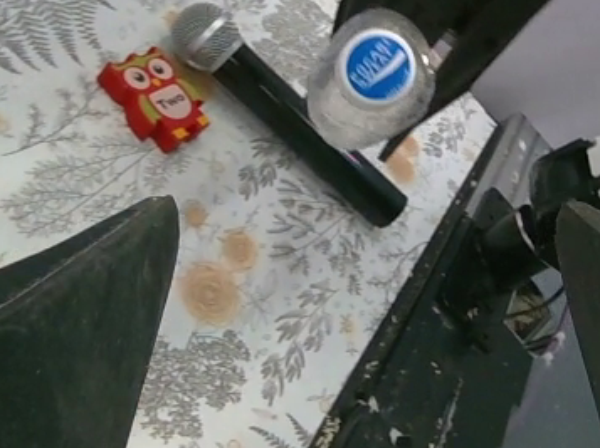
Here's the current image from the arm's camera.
- If the goal is to get the microphone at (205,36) nearer the photo's vertical midline, should I tap its right or left side?
A: left
B: right
- A
- Should a centred tool travel away from or towards the left side of the frame to grab the microphone?
A: away from
B: towards
- B
- Turn this photo upside down. Is the gripper then to the right or left of the red owl block at (160,103)?
A: right
B: left
- B
